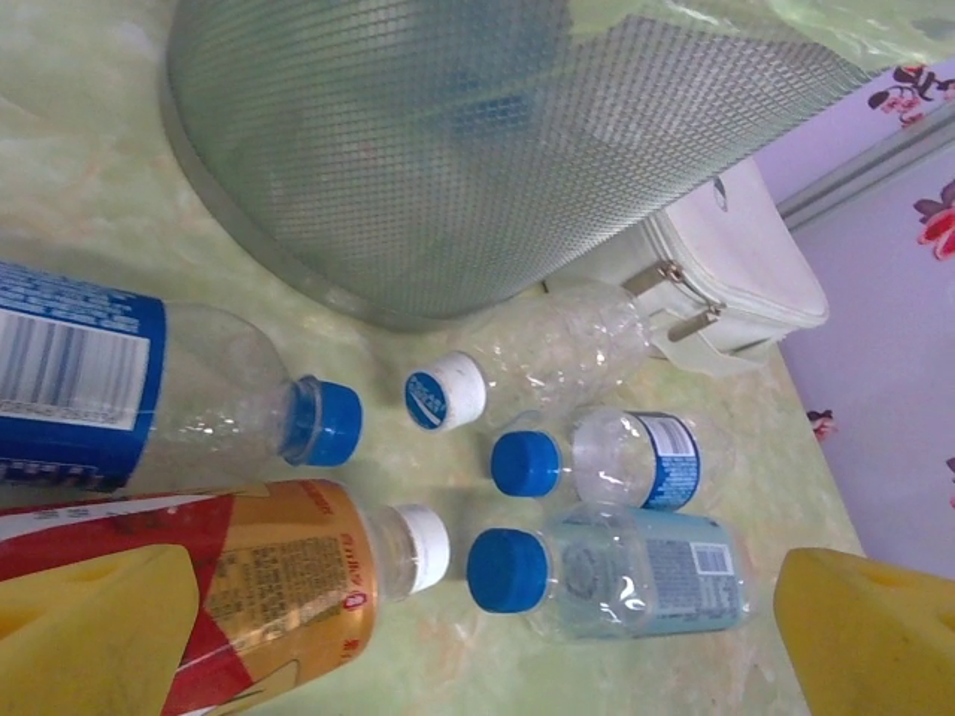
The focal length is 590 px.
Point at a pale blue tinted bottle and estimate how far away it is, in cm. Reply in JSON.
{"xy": [642, 573], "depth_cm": 24.7}
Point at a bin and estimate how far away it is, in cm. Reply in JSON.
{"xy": [449, 149], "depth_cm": 19.0}
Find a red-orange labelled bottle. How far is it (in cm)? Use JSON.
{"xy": [285, 573], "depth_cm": 14.9}
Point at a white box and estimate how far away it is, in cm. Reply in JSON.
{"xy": [746, 285], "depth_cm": 37.7}
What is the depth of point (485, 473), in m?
0.29
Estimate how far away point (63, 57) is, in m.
0.23
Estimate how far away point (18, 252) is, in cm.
19.4
